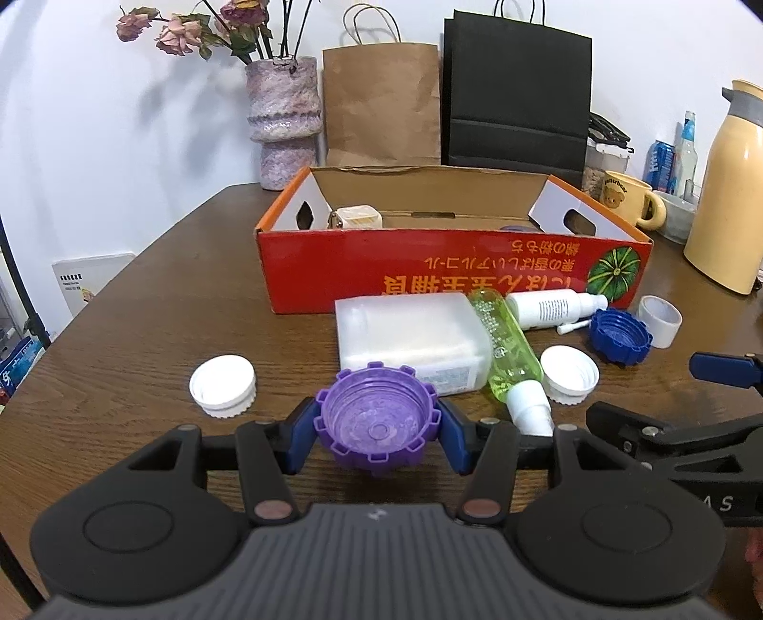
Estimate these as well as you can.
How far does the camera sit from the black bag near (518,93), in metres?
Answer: 0.472
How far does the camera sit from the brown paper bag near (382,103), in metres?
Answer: 0.539
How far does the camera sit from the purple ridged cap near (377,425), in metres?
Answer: 0.145
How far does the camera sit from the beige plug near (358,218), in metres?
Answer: 0.360
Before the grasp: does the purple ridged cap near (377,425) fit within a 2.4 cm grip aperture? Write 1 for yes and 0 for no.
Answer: 0
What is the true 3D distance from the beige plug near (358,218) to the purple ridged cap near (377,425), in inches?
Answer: 10.3
